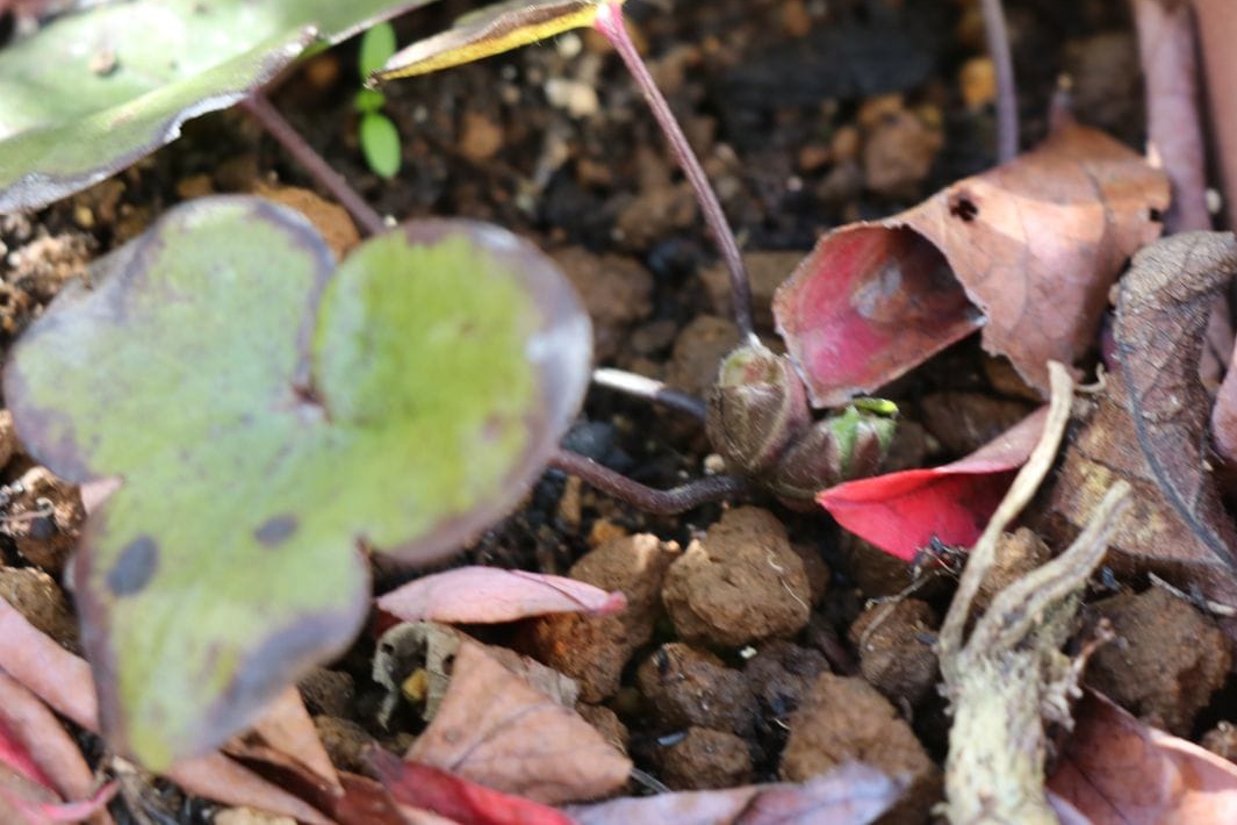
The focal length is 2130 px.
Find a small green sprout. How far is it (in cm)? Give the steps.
Position in the image: (374, 102)
Edges: (374, 26), (383, 179)
Size in pixels = √((383 − 374)² + (179 − 26)²) = 153 px
True size ≈ 1.3 cm
Depth = focal length × true size / size in pixels = 2130 × 1.3 / 153 = 18.1 cm
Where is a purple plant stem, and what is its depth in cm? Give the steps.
Position in the image: (688, 165)
Edges: (606, 4), (754, 335)
Size in pixels = √((754 − 606)² + (335 − 4)²) = 363 px
True size ≈ 2.8 cm
Depth = focal length × true size / size in pixels = 2130 × 2.8 / 363 = 16.4 cm
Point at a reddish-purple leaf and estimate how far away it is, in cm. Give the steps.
Position in the image: (977, 260)
Edges: (790, 348), (1164, 186)
Size in pixels = √((1164 − 790)² + (348 − 186)²) = 408 px
True size ≈ 3.1 cm
Depth = focal length × true size / size in pixels = 2130 × 3.1 / 408 = 16.2 cm
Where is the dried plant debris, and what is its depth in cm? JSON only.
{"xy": [1164, 437], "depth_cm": 15.2}
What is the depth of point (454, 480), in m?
0.13
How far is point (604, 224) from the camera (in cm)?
18.6
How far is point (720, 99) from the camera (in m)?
0.19
